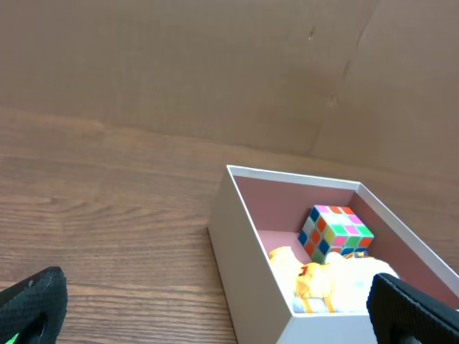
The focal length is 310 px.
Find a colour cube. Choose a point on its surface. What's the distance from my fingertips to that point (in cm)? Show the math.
Where the fingertips would meet: pixel (215, 282), depth ~ 9.5 cm
Colour cube: pixel (336, 232), depth ~ 35.6 cm
Forward = object depth - fingertip depth = 35.6 - 9.5 = 26.1 cm
Right of the fingertips ~ 13.5 cm
Down from the fingertips ~ 3.5 cm
Straight-line distance = sqrt(forward**2 + right**2 + down**2) = sqrt(26.1**2 + 13.5**2 + 3.5**2) = 29.6 cm
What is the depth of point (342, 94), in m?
0.624
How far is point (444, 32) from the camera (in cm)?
59.3
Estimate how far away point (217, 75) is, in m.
0.561
